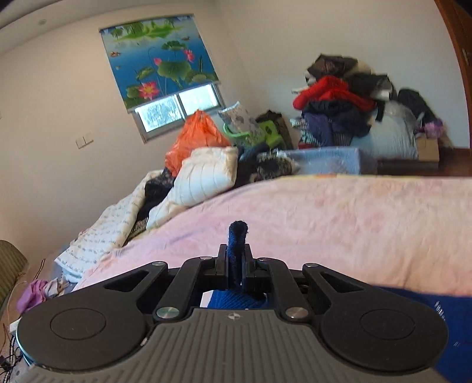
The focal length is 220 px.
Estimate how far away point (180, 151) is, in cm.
117.4
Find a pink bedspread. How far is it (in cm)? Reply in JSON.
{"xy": [377, 230], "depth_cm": 40.6}
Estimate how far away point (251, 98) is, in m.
2.862
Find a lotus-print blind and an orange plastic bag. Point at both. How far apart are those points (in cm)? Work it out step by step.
Lotus-print blind: at (156, 57), depth ≈ 204.6 cm
Orange plastic bag: at (200, 132), depth ≈ 124.5 cm
Gap in the image plane ≈ 140.0 cm
Depth gap = 204.6 − 124.5 = 80.1 cm
Total distance = √(gap in the image plane² + depth gap²) = √(140.0² + 80.1²) = 161.3 cm
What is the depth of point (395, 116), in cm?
128.8
